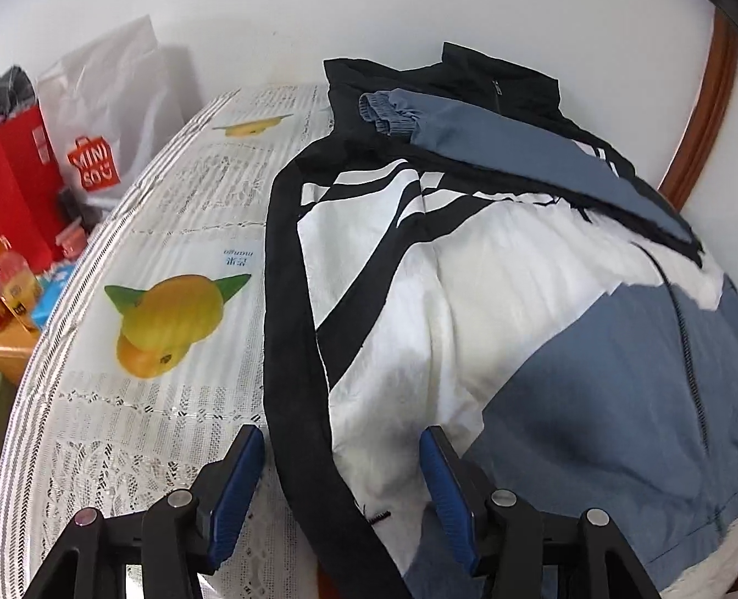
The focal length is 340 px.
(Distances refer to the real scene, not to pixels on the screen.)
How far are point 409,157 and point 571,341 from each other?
7.26 inches

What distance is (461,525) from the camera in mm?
65

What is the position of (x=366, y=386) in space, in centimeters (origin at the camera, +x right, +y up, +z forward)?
(-0.1, -3.1, 11.9)

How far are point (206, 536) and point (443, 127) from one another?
0.307 meters

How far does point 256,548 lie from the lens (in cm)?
8.7

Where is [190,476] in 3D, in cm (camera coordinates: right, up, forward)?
(-6.5, -6.4, 9.9)

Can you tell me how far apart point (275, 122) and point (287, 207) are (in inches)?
7.55

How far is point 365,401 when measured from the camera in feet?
0.378

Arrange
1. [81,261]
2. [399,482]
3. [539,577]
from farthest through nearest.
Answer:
1. [81,261]
2. [399,482]
3. [539,577]

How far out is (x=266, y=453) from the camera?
0.111m

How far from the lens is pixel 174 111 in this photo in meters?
0.407

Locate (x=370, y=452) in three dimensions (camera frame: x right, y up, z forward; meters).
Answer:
(0.001, -0.051, 0.105)

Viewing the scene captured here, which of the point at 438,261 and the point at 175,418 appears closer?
the point at 175,418

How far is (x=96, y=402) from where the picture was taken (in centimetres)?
10.9

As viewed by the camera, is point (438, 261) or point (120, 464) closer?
point (120, 464)

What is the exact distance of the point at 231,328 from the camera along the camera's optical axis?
0.147 m

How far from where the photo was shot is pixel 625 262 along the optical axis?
0.167 meters

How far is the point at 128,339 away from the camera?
0.436ft

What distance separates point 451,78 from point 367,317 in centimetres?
46.6

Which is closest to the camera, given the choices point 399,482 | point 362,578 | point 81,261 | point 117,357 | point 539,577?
point 539,577

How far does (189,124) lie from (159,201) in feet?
0.610

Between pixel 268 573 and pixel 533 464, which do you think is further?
pixel 533 464

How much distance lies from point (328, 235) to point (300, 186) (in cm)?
5.0
